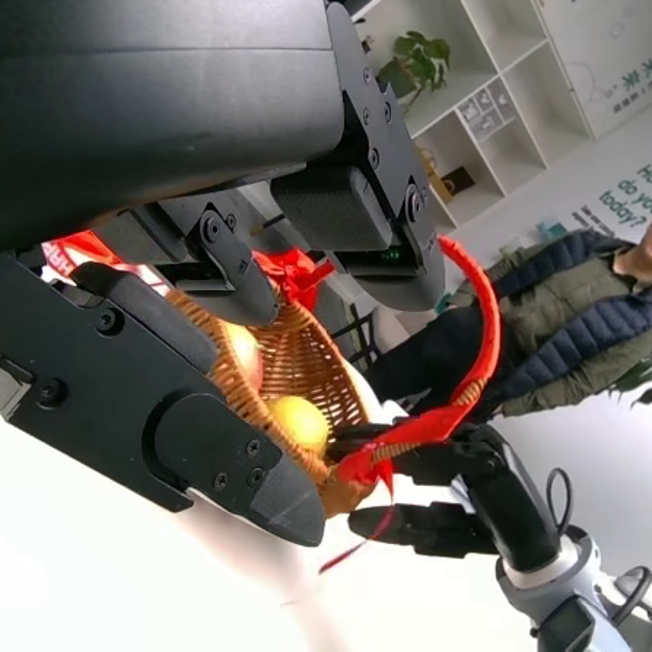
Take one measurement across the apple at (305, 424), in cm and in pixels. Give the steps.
True size ≈ 4.5 cm
Endpoints: (280, 399), (326, 445)
Size in the image = √((326 - 280)² + (445 - 399)²) = 65 px
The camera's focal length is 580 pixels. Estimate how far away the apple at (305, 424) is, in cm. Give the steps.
Distance = focal length · true size / size in the image = 580 · 4.5 / 65 = 40.2 cm
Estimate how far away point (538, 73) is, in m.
3.818
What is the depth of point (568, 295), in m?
2.017
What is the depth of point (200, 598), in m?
0.311
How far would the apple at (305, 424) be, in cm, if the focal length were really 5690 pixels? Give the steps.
Distance = focal length · true size / size in the image = 5690 · 4.5 / 65 = 393.9 cm
